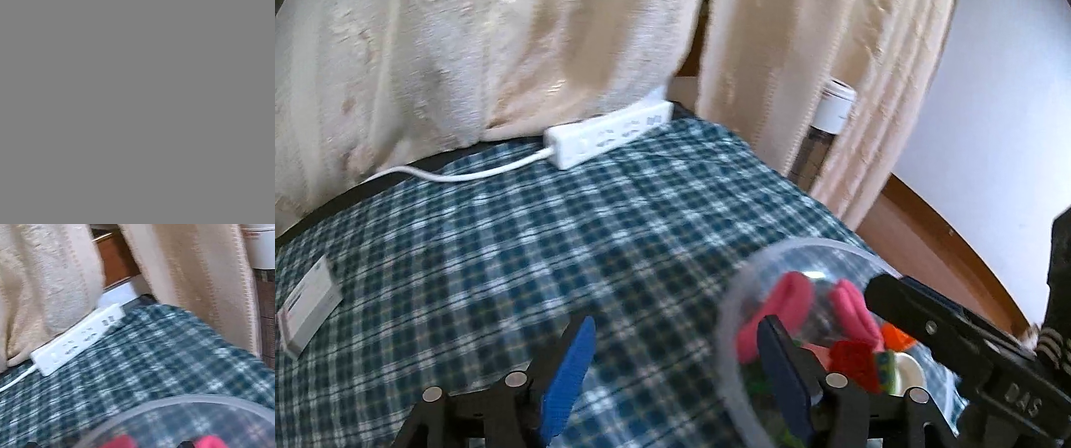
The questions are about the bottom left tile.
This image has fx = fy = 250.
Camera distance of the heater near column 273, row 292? I'd estimate 0.477 m.
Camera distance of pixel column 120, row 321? I'd estimate 0.448 m.
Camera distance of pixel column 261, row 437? I'd estimate 0.175 m.
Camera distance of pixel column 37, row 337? I'd estimate 0.403 m.
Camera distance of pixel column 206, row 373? I'd estimate 0.272 m.
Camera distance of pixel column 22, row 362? I'd estimate 0.475 m.
